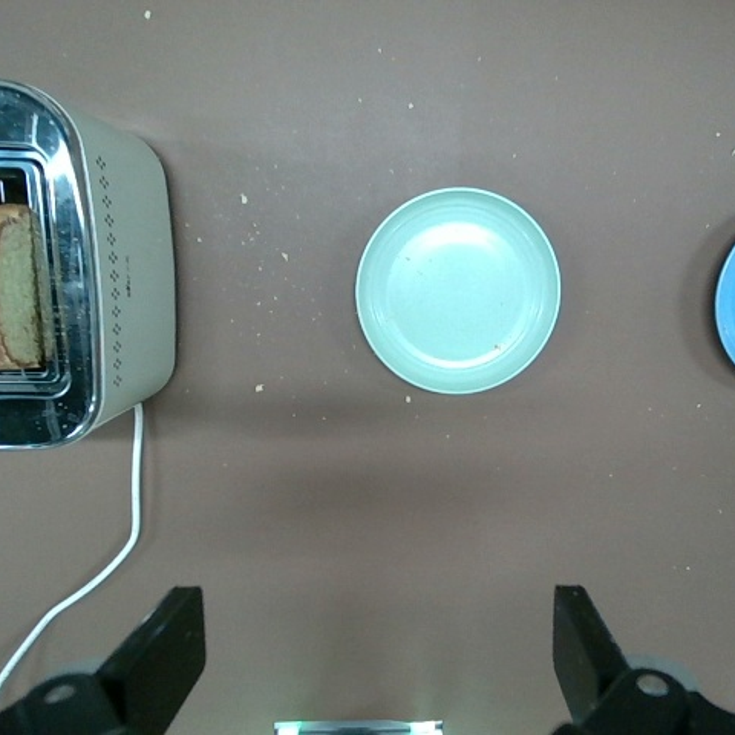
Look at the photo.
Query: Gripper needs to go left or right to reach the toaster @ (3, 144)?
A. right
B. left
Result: B. left
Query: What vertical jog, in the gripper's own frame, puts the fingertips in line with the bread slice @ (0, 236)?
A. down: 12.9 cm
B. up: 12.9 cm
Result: B. up: 12.9 cm
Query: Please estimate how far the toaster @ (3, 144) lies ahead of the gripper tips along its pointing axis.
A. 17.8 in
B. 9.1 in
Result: B. 9.1 in
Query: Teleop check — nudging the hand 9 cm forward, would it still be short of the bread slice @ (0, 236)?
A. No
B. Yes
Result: B. Yes
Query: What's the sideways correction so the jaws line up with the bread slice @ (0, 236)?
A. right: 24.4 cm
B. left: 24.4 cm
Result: B. left: 24.4 cm
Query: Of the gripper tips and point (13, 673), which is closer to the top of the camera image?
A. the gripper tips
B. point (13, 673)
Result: A. the gripper tips
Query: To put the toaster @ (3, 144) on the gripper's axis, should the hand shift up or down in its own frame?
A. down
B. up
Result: B. up
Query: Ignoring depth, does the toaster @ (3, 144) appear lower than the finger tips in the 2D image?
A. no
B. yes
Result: A. no
